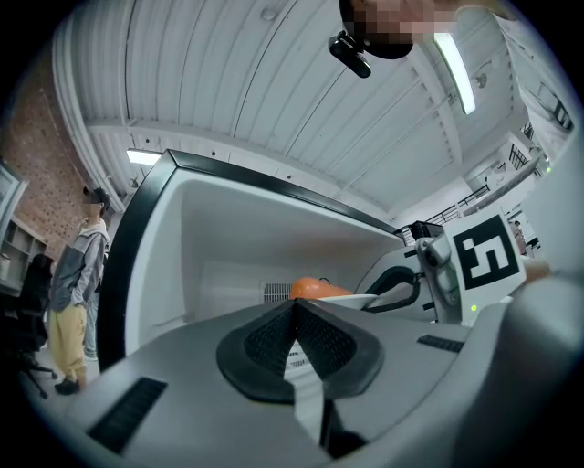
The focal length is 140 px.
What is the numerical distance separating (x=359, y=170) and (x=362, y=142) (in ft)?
1.683

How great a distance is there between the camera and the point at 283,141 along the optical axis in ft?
5.071

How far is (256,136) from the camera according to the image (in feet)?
4.775

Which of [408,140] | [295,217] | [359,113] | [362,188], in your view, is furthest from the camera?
[362,188]

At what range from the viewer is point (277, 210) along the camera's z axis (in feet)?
0.446

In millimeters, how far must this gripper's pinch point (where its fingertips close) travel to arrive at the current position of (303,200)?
92

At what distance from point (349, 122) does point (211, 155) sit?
1838mm

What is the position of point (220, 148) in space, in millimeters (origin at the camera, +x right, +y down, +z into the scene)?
(-851, -993, 1349)

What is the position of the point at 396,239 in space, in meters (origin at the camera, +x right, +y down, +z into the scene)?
(0.206, 0.013, 0.239)

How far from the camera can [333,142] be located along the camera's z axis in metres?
1.585

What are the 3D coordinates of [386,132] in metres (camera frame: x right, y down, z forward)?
(1.249, -1.365, 1.391)

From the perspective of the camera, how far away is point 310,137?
1522mm

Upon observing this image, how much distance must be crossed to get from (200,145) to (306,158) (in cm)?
144.8

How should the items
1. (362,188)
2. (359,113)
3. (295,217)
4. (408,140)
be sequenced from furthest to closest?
1. (362,188)
2. (408,140)
3. (359,113)
4. (295,217)

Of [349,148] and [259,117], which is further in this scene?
[349,148]

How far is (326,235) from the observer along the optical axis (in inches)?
7.41

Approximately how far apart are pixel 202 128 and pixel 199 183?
1937 mm

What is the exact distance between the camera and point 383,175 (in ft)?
6.845

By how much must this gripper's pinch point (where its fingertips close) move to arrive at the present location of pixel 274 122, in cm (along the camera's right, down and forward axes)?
(-22.7, -133.1, 120.8)

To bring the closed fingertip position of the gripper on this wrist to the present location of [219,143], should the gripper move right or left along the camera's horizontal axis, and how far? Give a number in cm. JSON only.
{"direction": "left", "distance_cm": 83.9}

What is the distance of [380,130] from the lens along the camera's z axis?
1.382m

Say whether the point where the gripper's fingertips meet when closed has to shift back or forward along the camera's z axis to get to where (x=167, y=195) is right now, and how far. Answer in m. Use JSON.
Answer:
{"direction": "back", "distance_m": 0.037}

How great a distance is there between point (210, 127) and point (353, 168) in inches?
82.08

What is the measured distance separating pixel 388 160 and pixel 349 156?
0.685 meters

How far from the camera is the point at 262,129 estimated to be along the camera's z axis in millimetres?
1381

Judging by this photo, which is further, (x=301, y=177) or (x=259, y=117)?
(x=301, y=177)
